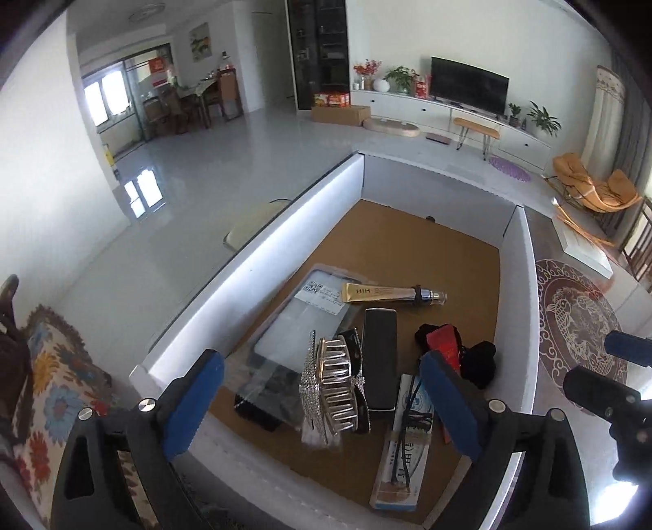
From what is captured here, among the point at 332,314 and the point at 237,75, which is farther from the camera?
the point at 237,75

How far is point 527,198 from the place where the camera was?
5.066 feet

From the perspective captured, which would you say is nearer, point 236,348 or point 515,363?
point 515,363

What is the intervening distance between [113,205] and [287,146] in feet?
6.225

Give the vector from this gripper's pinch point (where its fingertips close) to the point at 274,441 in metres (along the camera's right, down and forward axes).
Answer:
(-0.044, 0.120, 0.082)

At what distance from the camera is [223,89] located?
3026 mm

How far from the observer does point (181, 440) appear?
60 millimetres

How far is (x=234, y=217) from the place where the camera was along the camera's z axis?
149.9cm

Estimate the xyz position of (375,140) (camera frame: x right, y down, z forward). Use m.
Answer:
(0.564, -1.470, 2.231)

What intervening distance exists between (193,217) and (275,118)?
8.369ft

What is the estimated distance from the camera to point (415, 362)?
0.257 meters

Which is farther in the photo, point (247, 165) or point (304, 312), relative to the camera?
point (247, 165)

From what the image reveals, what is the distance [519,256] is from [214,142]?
3.405m

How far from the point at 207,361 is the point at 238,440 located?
0.588ft

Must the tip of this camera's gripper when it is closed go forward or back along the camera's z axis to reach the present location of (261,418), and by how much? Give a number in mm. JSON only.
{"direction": "forward", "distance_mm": 95}

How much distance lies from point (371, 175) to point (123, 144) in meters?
5.427

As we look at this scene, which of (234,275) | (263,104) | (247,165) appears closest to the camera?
(234,275)

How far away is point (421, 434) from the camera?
0.198m

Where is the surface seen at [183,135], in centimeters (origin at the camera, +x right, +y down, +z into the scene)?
(-232.9, -256.3, 330.7)

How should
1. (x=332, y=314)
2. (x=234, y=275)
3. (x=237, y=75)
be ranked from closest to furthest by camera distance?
(x=234, y=275) < (x=332, y=314) < (x=237, y=75)

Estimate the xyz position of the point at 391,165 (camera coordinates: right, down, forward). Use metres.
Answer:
(0.131, -0.219, 0.411)

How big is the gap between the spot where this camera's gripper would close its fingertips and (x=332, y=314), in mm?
167

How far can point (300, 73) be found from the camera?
8.899 ft

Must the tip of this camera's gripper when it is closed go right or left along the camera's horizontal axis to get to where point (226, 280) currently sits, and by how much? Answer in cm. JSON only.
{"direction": "left", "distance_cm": 9.7}

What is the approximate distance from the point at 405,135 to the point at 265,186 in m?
1.751

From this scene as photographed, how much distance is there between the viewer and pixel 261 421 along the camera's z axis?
22.3 cm

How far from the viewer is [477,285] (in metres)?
0.317
